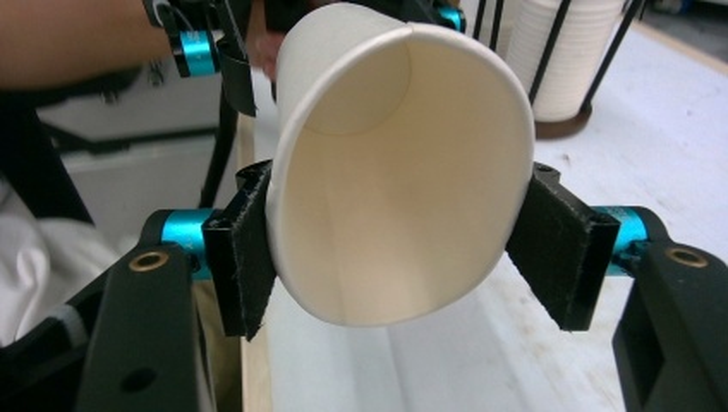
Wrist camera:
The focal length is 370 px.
The point at column 165, row 148 appears at a camera distance of 135 cm.
The point at column 333, row 327 appears at a camera distance of 22 cm.
The point at column 84, row 265 appears at a camera distance of 30 cm.
